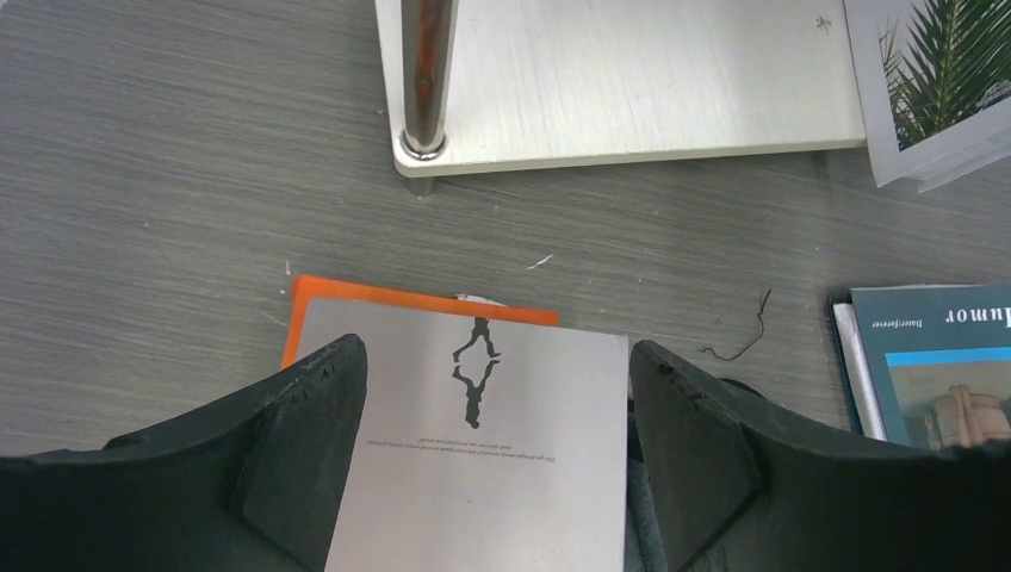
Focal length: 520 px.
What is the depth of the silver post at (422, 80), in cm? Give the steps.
True size ≈ 2.3 cm
Opposite edges: (403, 80), (447, 80)
Apparent size = 447 - 403 = 44 px
Depth = focal length × true size / apparent size = 520 × 2.3 / 44 = 27.2 cm
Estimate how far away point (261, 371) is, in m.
0.35
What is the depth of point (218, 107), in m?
0.39
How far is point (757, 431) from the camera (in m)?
0.08
